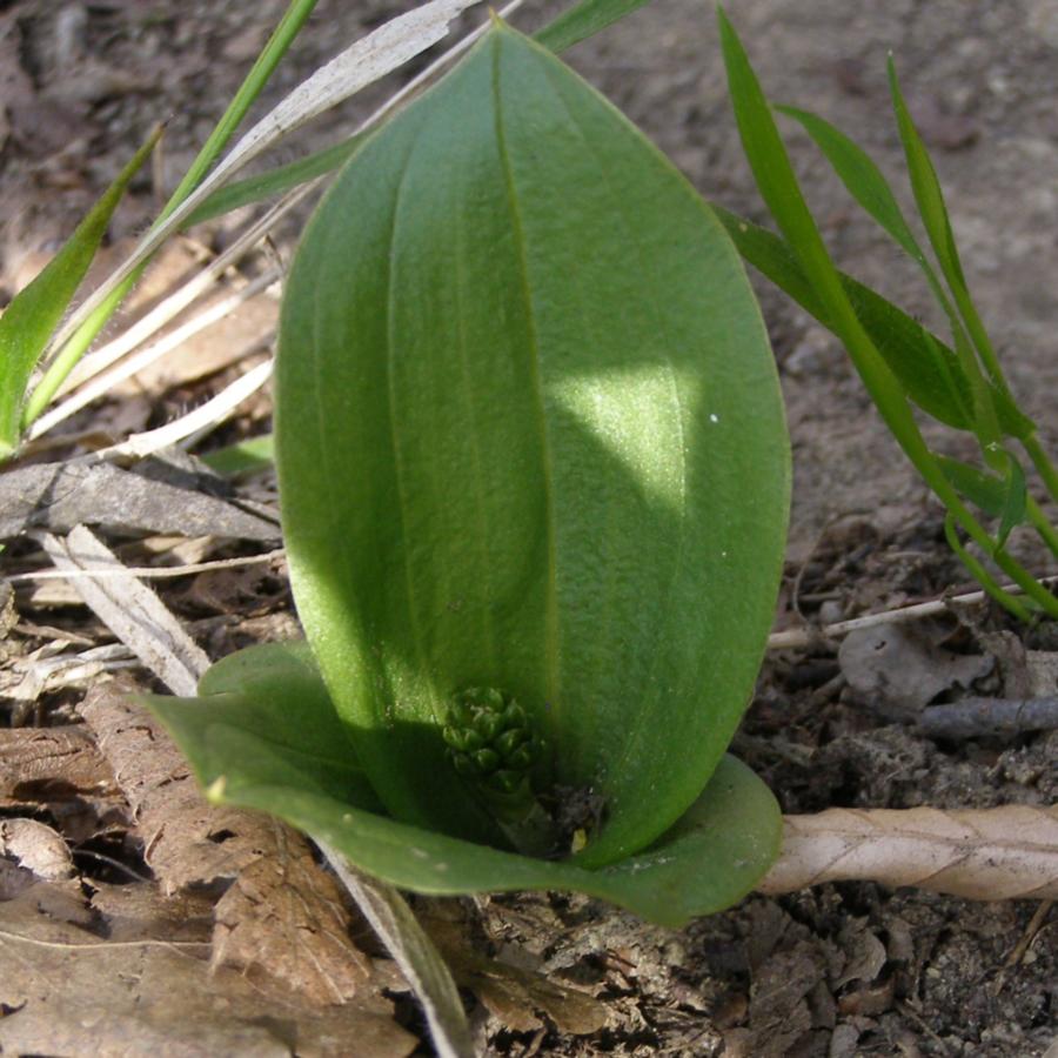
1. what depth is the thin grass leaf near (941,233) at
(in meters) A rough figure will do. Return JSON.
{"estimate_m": 0.22}
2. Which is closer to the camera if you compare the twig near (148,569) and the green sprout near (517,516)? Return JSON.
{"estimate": "green sprout"}
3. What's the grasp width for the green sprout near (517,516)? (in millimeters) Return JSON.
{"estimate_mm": 50}
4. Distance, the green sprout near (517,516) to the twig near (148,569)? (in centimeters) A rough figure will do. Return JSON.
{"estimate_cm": 6}
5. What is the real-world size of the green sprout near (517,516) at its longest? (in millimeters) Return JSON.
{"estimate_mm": 85}
